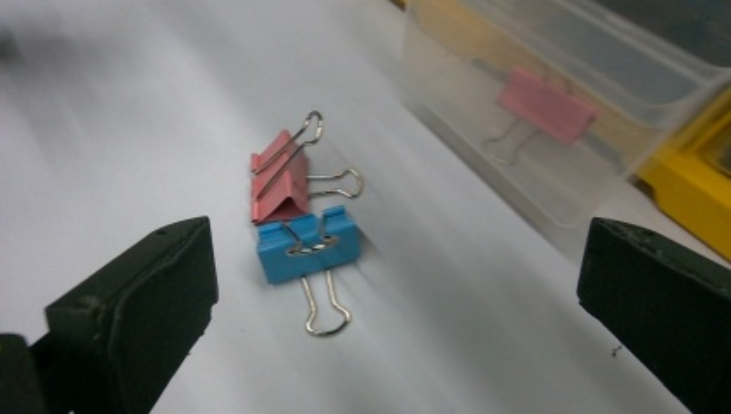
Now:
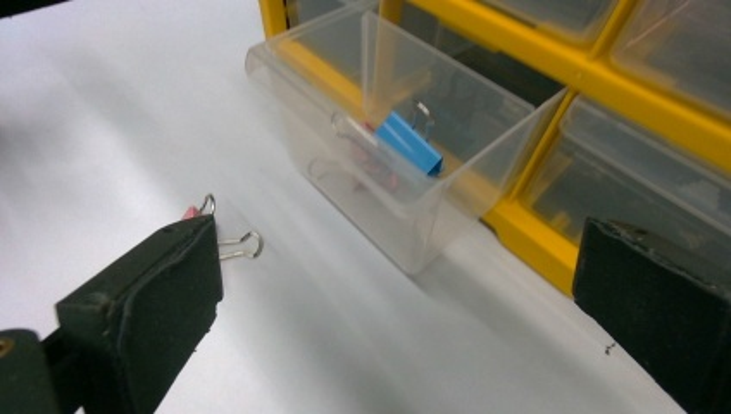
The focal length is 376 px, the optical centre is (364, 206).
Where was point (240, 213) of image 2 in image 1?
[335, 147]
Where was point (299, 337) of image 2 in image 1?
[413, 295]
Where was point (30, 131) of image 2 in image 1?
[100, 45]
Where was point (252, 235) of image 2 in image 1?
[350, 173]
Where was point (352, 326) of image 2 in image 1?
[478, 289]
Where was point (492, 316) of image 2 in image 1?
hidden
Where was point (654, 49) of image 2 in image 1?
out of view
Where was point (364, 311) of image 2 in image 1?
[492, 272]
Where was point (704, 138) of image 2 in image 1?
out of view
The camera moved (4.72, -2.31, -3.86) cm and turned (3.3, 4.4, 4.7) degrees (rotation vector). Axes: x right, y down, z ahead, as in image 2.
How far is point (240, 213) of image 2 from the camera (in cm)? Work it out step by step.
Same point in image 1: (335, 147)
Lens distortion: small
Without the rotation = (335, 147) rotated by (-3.3, -4.4, -4.7) degrees = (302, 172)
Disparity in x = 302 − 240 = 62 px
Pixels from centre = 302 − 364 = -62 px
Depth = (focal length × move right − pixels from centre × move ahead) / disparity = (376 × 4.72 − (-62) × (-3.86)) / 62 = (1774.72 − 239.32) / 62 = 1535.4 / 62 = 24.8 cm
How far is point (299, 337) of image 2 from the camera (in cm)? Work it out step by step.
Same point in image 1: (413, 295)
Lens distortion: small
Without the rotation = (413, 295) rotated by (-3.3, -4.4, -4.7) degrees = (392, 314)
Disparity in x = 392 − 299 = 93 px
Pixels from centre = 392 − 364 = 28 px
Depth = (focal length × move right − pixels from centre × move ahead) / disparity = (376 × 4.72 − 28 × (-3.86)) / 93 = (1774.72 − (-108.08)) / 93 = 1882.8 / 93 = 20.2 cm
